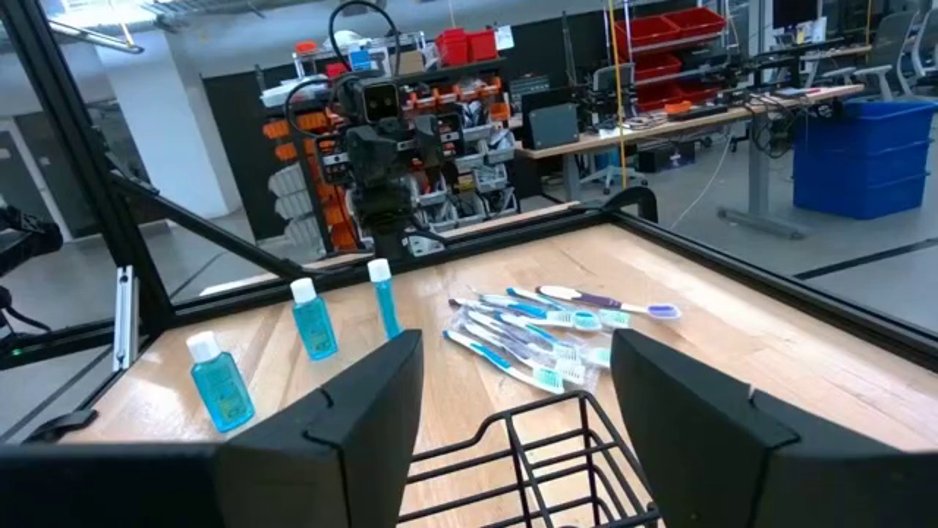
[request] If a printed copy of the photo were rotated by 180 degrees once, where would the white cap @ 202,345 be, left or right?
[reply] right
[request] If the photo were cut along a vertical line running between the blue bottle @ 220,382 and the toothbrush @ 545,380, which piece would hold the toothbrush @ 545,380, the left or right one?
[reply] right
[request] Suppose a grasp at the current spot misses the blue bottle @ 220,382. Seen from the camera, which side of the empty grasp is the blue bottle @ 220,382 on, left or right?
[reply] left
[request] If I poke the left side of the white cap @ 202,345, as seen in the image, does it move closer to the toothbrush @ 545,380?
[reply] yes
